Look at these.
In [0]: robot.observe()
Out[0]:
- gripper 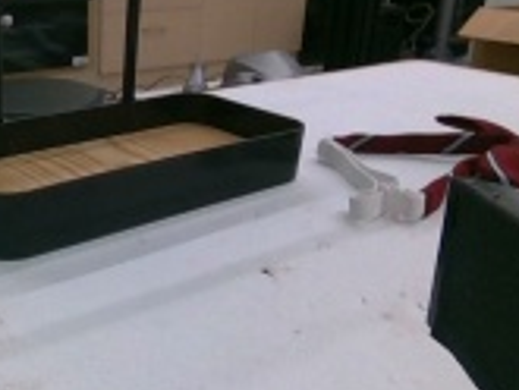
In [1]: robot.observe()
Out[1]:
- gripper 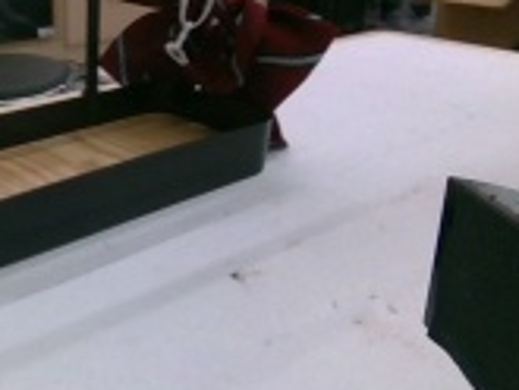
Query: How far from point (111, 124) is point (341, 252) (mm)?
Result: 168
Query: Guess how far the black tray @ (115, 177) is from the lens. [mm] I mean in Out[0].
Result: 295
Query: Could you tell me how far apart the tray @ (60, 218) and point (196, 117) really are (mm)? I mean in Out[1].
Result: 159
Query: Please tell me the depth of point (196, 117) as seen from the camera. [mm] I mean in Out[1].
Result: 423
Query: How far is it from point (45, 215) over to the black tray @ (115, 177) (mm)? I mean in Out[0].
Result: 36
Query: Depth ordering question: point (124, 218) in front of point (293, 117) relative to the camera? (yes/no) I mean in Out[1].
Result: Yes
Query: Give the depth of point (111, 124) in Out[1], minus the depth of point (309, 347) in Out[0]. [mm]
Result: 161
